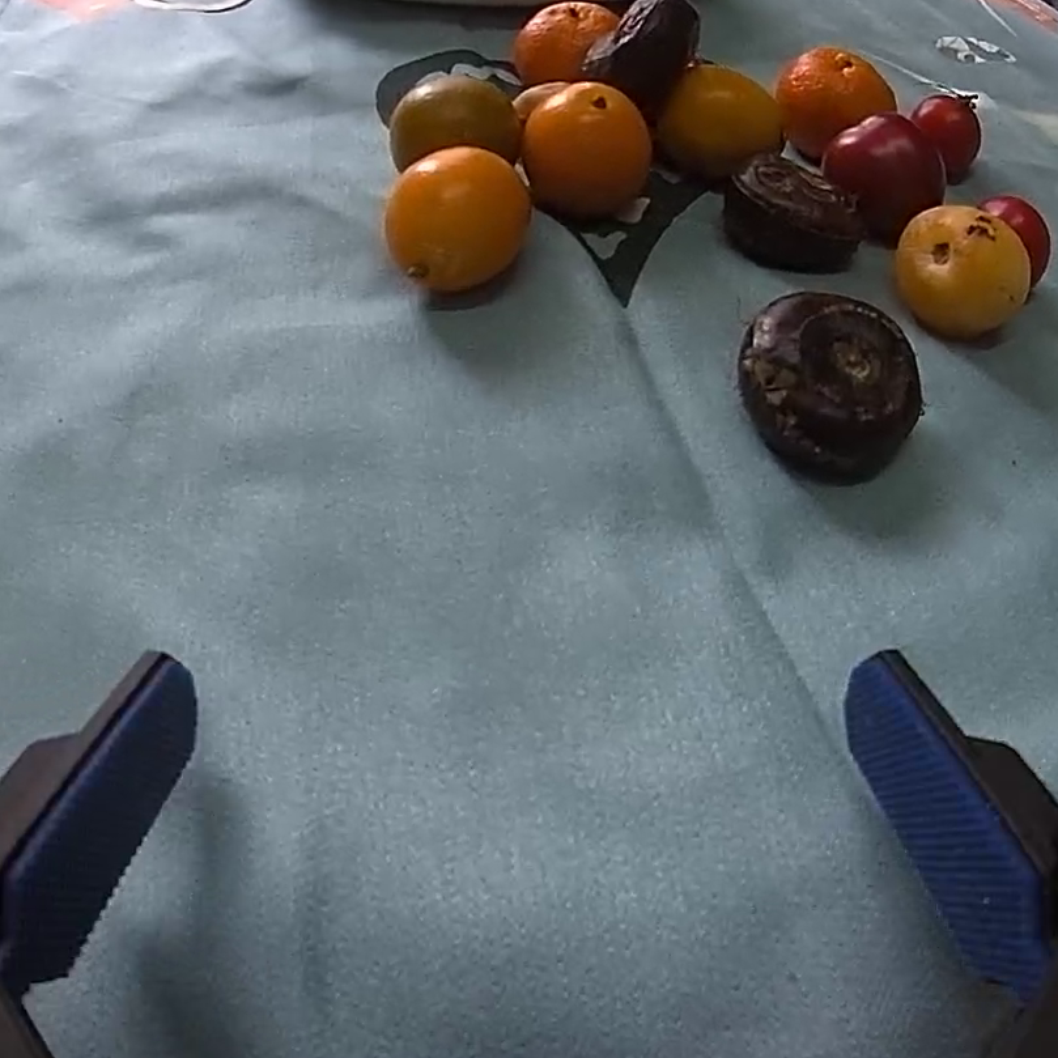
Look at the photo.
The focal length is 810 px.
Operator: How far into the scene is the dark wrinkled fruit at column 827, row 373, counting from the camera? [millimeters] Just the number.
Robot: 161
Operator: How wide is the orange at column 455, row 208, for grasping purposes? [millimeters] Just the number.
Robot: 36
